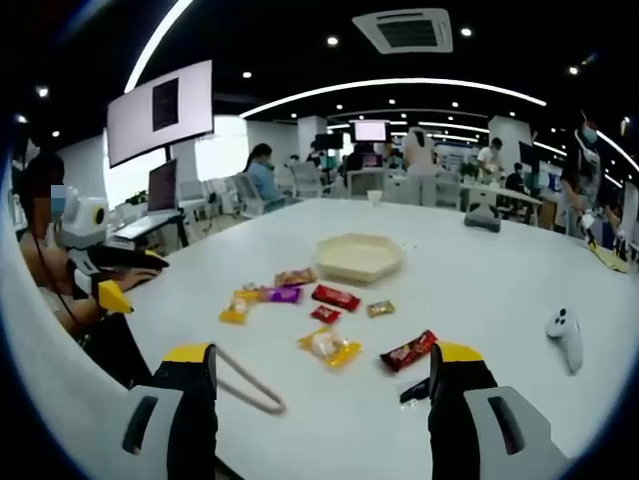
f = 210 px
Determine whether the point at 391,278 is positioned farther from the camera than the point at 202,111.
Answer: No.
Report the depth value at the point at 477,144. Roughly is fine. Reply in plain English.
Answer: The depth is 172 inches.
Not the pixel distance, the real one: how far is the point at 337,329 from the point at 161,158? Roughly is fine. Reply in plain English.
Answer: Roughly 196 inches.
Need depth of the point at 489,272 from the camera. Roughly is fine. Reply in plain English.
Answer: That's 15 inches.
Give an estimate of the distance between the point at 489,272 and the point at 266,107. Roughly is fine. Reply in plain English.
Answer: Around 218 inches.
Looking at this photo, what's the depth of the point at 161,158? Roughly is fine. Reply in plain English.
Answer: Its depth is about 127 inches.
